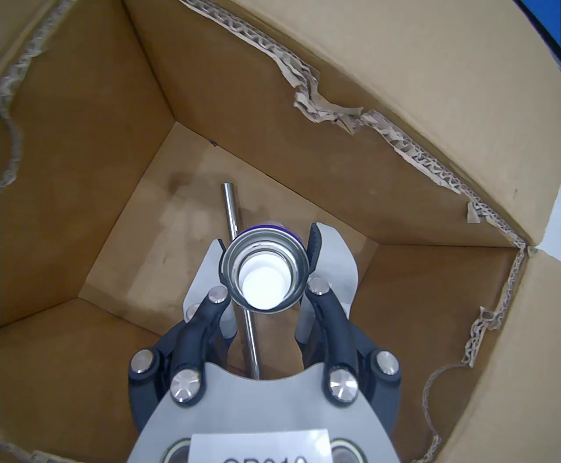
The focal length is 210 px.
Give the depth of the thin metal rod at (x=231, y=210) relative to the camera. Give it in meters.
0.249m
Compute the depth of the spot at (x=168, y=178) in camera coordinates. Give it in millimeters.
248mm
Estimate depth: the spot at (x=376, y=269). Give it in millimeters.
284mm
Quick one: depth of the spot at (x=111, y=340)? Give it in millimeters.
197mm
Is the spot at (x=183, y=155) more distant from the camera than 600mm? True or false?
false
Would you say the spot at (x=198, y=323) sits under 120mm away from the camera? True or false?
true
